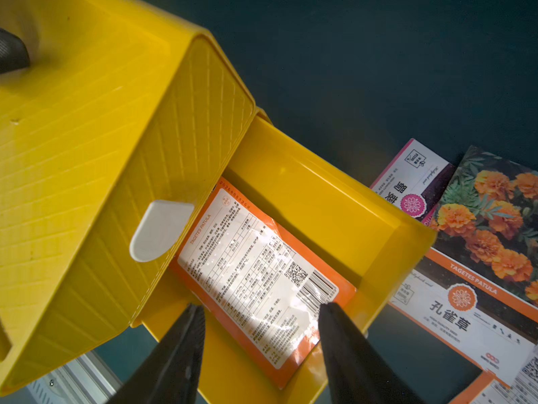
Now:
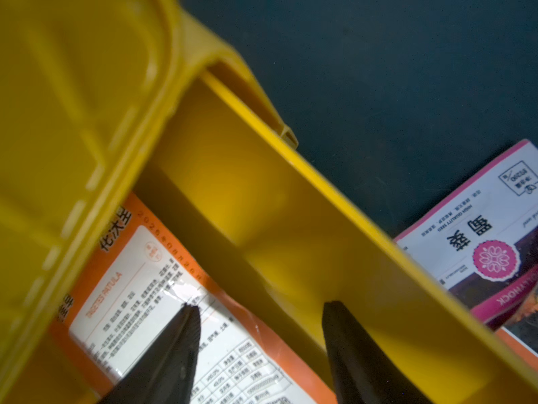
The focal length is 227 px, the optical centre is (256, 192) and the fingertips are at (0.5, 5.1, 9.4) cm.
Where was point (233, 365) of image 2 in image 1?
[267, 254]
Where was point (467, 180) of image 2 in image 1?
[389, 164]
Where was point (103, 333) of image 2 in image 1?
[199, 251]
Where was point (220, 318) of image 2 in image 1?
[258, 229]
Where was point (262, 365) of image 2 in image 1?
[281, 248]
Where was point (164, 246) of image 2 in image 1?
[232, 196]
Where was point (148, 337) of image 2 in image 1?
[220, 250]
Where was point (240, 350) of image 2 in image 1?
[270, 244]
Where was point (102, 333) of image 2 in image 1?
[199, 251]
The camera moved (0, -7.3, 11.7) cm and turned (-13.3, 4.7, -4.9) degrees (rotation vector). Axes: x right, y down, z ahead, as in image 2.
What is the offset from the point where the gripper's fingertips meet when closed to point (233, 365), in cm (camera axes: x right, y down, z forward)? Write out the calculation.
In image 1: (267, 254)
Lens distortion: small
Corrected for the turn = (267, 254) rotated by (13.3, -4.7, 4.9) degrees = (245, 200)
Disparity in y = 200 − 365 = -165 px
Pixels from centre = 200 − 192 = 8 px
Depth = (focal length × move down − pixels from centre × move ahead) / disparity = (227 × (-7.3) − 8 × 11.7) / (-165) = (-1657.1 − 93.6) / (-165) = -1750.7 / (-165) = 10.6 cm
Right of the camera ≈ -1.1 cm
Down from the camera ≈ 7.5 cm
From the fingertips = (right, down, depth) − fingertips = (-1.1, 7.5, 10.6) − (0.5, 5.1, 9.4) = (-1.6, 2.4, 1.2) cm
Between the fingers? no
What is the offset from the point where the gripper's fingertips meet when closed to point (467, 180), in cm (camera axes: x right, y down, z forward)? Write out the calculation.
In image 1: (389, 164)
Lens distortion: small
Corrected for the turn = (389, 164) rotated by (13.3, -4.7, 4.9) degrees = (375, 122)
Disparity in x = 375 − 467 = -92 px
Pixels from centre = 375 − 256 = 119 px
Depth = (focal length × move right − pixels from centre × move ahead) / disparity = (227 × 0 − 119 × 11.7) / (-92) = (0 − 1392.3) / (-92) = -1392.3 / (-92) = 15.1 cm
Right of the camera = (x − centre x) × depth / focal length = (467 − 256) × 15.1 / 227 = 14.0 cm
Down from the camera = (y − centre y) × depth / focal length = (180 − 192) × 15.1 / 227 = -0.8 cm
From the fingertips = (right, down, depth) − fingertips = (14.0, -0.8, 15.1) − (0.5, 5.1, 9.4) = (13.5, -5.9, 5.7) cm
Between the fingers? no
